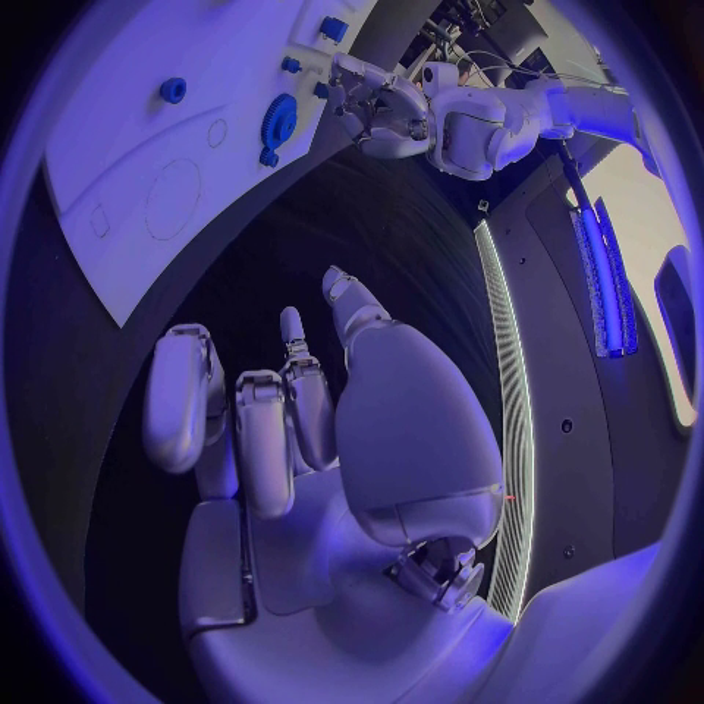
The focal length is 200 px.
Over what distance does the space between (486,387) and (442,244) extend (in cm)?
97.8

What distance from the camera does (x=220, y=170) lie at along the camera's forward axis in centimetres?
15.0

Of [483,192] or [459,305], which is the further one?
[483,192]

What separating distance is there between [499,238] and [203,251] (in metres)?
2.813

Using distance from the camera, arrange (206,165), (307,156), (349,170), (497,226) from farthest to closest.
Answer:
(497,226) → (349,170) → (307,156) → (206,165)

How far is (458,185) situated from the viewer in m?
2.015

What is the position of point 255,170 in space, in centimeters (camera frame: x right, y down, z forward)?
(-12.3, -19.7, 21.0)

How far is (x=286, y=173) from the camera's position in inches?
12.40

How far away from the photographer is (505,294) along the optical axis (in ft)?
5.053

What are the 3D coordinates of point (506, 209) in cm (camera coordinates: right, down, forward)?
(211.5, -151.4, 184.2)

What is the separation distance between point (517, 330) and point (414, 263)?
110.3 cm

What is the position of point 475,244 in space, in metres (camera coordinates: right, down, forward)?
(1.712, -1.144, 2.146)

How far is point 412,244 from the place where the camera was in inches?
45.96

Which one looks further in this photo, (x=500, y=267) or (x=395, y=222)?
(x=500, y=267)

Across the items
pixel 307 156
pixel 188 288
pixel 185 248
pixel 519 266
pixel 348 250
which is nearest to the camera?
pixel 185 248

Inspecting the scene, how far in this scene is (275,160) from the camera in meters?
0.206

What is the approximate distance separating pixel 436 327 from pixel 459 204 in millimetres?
2107

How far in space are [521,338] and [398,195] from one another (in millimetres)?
1360

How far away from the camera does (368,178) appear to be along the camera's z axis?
3.871ft

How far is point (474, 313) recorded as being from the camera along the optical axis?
1.384 m

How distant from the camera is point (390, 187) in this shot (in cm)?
130.9

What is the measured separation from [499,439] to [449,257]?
1.184 meters

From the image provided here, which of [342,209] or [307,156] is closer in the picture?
[307,156]
